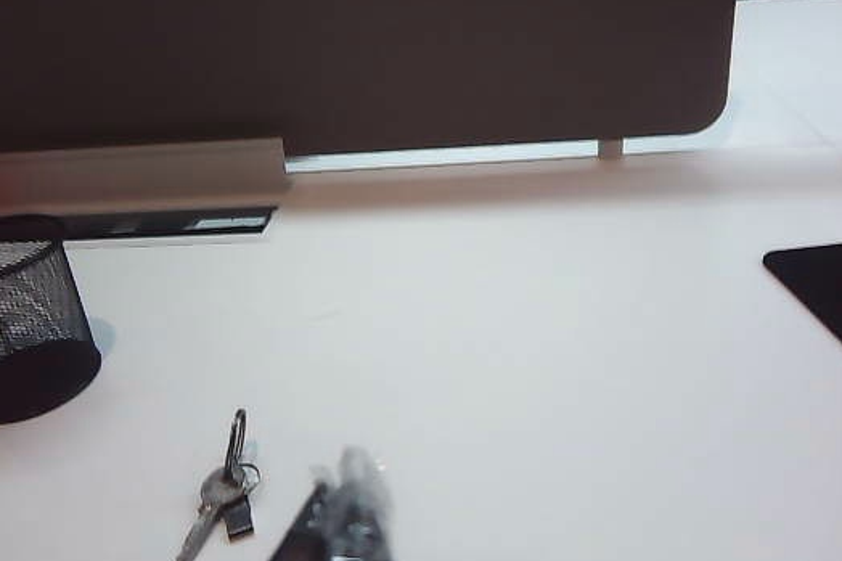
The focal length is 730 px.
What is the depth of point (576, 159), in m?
0.737
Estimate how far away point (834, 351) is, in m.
0.429
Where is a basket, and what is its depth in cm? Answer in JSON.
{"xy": [5, 317], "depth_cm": 42.7}
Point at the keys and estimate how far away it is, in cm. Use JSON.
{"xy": [220, 486], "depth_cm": 37.1}
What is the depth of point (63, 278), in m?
0.450
